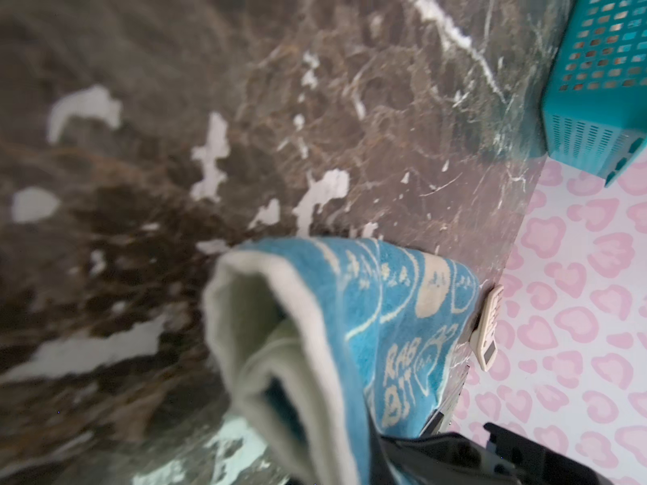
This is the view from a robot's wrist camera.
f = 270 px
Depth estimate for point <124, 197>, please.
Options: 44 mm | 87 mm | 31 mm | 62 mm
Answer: 62 mm
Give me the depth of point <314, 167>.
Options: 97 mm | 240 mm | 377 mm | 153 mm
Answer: 97 mm
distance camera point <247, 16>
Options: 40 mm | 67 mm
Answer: 67 mm
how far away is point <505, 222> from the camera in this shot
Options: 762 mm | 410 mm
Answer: 410 mm
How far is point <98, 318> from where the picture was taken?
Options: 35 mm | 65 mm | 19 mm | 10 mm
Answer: 65 mm
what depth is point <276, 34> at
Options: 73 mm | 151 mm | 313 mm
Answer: 73 mm
